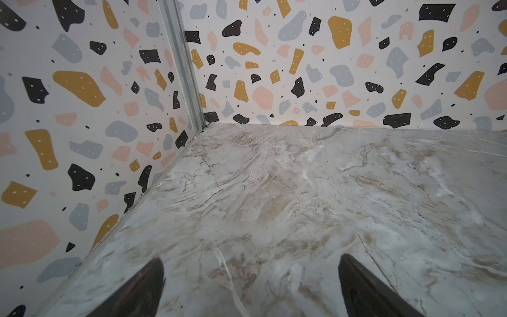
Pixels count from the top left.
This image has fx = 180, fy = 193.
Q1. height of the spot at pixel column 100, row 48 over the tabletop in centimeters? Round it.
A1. 20 centimeters

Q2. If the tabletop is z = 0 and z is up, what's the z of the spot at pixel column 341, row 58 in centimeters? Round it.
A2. 13 centimeters

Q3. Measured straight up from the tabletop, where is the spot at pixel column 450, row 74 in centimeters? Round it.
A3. 10 centimeters

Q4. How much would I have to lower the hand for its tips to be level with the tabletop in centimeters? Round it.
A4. 11 centimeters

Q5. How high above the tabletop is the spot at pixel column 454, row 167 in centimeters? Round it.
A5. 0 centimeters

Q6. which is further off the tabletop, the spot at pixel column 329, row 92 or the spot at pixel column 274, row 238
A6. The spot at pixel column 329, row 92

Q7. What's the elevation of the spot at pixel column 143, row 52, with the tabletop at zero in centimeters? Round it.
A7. 18 centimeters

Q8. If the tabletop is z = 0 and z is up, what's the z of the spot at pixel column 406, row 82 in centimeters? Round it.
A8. 8 centimeters

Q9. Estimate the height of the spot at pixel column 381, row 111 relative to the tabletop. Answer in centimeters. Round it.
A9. 2 centimeters

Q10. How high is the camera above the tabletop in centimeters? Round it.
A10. 21 centimeters

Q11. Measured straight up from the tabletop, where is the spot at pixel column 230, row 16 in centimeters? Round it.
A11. 22 centimeters

